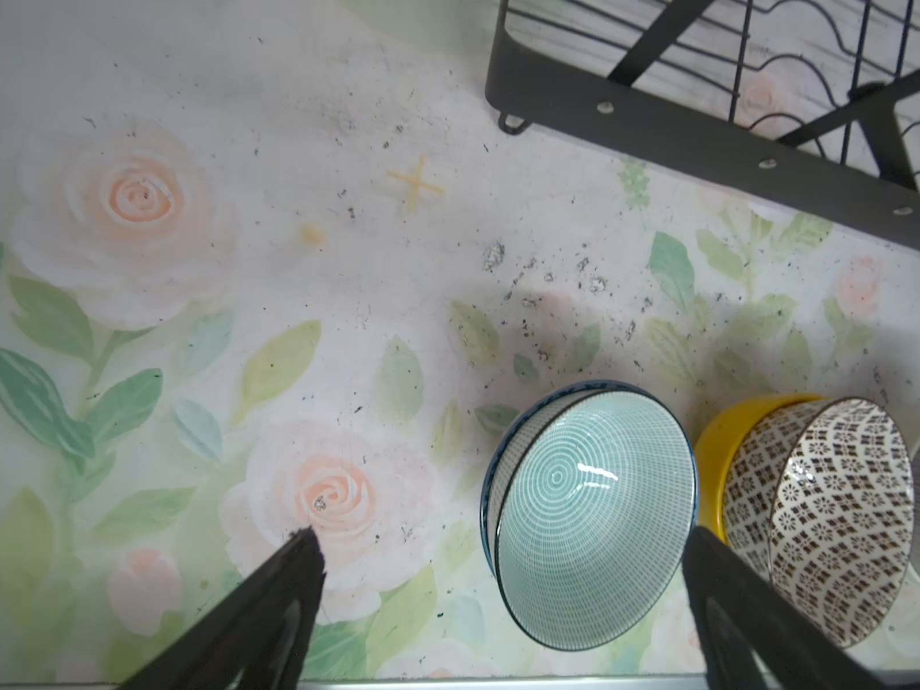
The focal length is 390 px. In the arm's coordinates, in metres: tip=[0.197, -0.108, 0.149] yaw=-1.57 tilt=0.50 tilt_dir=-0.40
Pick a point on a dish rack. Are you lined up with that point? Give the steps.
Dish rack: at (881, 113)
Going straight down, the gripper lands at: (452, 421)
Offset right in the picture ~ 0.176 m
Offset up in the picture ~ 0.137 m
Picture right, in the arm's axes = (cos(yaw), sin(yaw)) = (cos(-1.57), sin(-1.57)) = (0.001, -1.000)
Picture up, in the arm's axes = (-sin(yaw), cos(yaw)) = (1.000, 0.001)
Move = offset right * picture right + offset up * picture up = 0.176 * (0.001, -1.000) + 0.137 * (1.000, 0.001) = (0.137, -0.176) m
Target = tip + move = (0.197, -0.108) + (0.137, -0.176) = (0.334, -0.284) m
Length of the move = sqrt(0.137**2 + (-0.176)**2) = 0.223 m
Lined up (within 0.02 m)? 0.223 >= 0.02, so no
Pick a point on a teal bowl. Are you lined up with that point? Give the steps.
Teal bowl: at (589, 497)
Going straight down, the gripper lands at: (452, 421)
Offset right in the picture ~ 0.077 m
Offset up in the picture ~ -0.040 m
Picture right, in the arm's axes = (cos(yaw), sin(yaw)) = (cos(-1.57), sin(-1.57)) = (0.001, -1.000)
Picture up, in the arm's axes = (-sin(yaw), cos(yaw)) = (1.000, 0.001)
Move = offset right * picture right + offset up * picture up = 0.077 * (0.001, -1.000) + (-0.040) * (1.000, 0.001) = (-0.040, -0.077) m
Target = tip + move = (0.197, -0.108) + (-0.040, -0.077) = (0.157, -0.185) m
Length of the move = sqrt((-0.040)**2 + (-0.077)**2) = 0.087 m
Lined up (within 0.02 m)? 0.087 >= 0.02, so no
